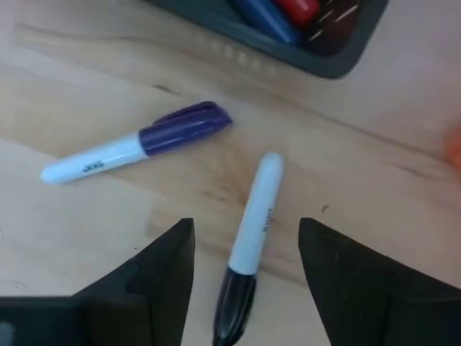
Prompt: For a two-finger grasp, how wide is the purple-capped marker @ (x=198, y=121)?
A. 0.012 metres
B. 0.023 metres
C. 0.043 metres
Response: A

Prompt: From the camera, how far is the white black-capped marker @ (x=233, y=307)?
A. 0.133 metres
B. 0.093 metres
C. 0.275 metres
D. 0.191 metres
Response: A

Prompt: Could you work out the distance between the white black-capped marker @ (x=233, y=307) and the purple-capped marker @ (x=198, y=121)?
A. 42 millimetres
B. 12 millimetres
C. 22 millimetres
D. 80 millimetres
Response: D

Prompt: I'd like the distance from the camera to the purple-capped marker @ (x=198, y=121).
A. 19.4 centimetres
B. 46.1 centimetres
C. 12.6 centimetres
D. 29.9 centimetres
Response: C

